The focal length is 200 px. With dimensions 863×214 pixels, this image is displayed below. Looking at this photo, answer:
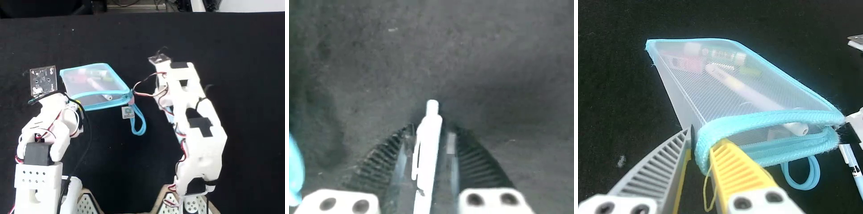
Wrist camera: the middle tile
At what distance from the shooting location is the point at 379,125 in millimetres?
121

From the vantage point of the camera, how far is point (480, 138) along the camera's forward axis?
12.0 centimetres

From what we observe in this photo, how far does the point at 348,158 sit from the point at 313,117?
35 mm

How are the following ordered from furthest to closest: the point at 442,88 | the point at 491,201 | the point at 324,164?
the point at 324,164 → the point at 442,88 → the point at 491,201

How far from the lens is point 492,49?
0.302ft

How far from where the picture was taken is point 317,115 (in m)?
0.122

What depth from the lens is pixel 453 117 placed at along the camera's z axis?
11.3 centimetres

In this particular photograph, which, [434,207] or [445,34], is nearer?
[445,34]

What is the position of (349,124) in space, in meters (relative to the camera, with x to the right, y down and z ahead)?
(-0.050, 0.011, 0.124)

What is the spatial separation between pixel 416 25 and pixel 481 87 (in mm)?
43

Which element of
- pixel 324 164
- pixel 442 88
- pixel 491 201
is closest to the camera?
pixel 491 201

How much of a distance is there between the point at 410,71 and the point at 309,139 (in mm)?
85

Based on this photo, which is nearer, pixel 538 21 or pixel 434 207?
pixel 538 21

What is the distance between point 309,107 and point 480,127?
0.330 ft

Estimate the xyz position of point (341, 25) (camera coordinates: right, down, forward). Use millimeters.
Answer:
(-40, -37, 92)

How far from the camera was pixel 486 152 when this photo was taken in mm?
102

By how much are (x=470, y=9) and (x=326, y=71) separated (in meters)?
0.076

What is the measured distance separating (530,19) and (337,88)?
0.324 feet

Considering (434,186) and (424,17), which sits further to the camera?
(434,186)

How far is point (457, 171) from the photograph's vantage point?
3.75 inches

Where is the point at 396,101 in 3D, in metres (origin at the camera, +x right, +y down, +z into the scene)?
(-0.019, -0.003, 0.111)

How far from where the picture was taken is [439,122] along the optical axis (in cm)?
11.5

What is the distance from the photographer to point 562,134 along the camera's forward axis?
0.114 metres
